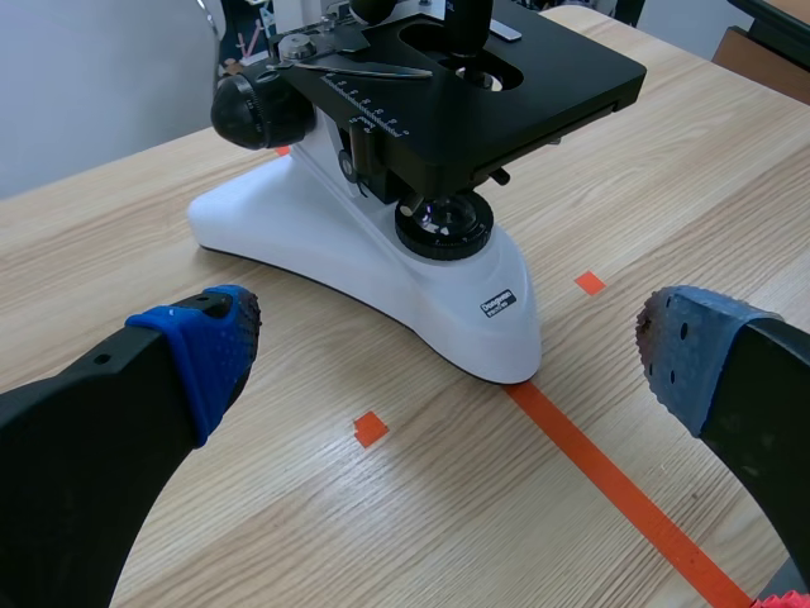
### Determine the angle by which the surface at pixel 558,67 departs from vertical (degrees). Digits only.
89

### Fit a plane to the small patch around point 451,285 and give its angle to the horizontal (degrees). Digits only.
29

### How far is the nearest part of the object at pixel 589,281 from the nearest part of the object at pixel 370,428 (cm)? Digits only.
19.7

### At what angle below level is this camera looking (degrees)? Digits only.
51

